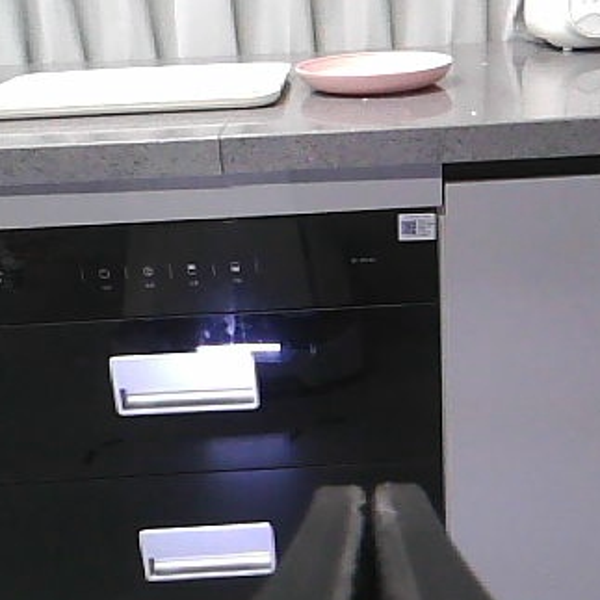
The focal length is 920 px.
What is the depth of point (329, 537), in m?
0.10
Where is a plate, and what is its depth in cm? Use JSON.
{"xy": [411, 73], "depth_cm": 107.8}
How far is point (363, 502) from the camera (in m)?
0.11
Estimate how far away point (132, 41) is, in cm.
151.5
